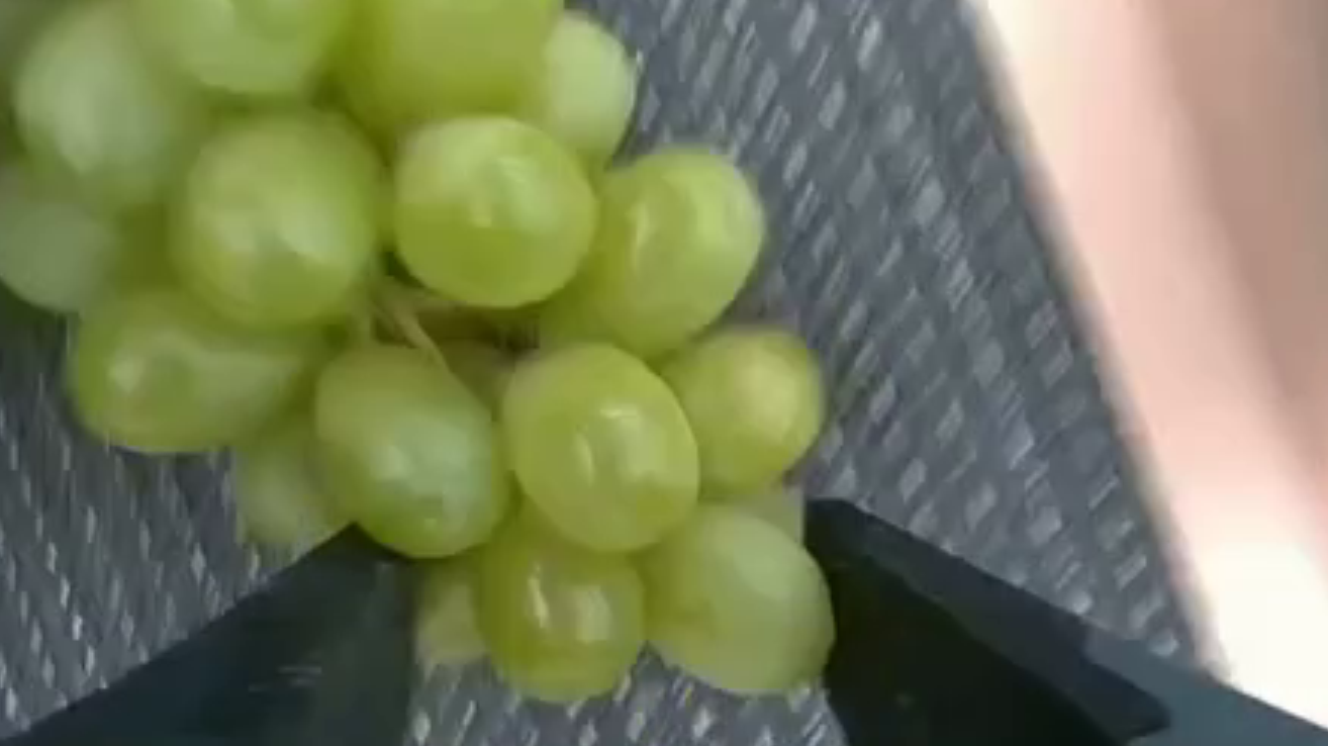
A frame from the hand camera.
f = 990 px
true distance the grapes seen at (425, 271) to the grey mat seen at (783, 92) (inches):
2.6
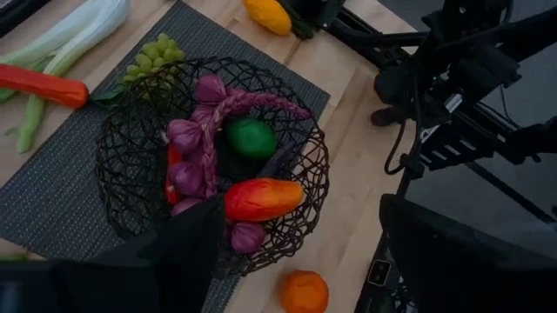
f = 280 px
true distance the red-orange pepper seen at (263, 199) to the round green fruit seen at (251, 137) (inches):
4.1
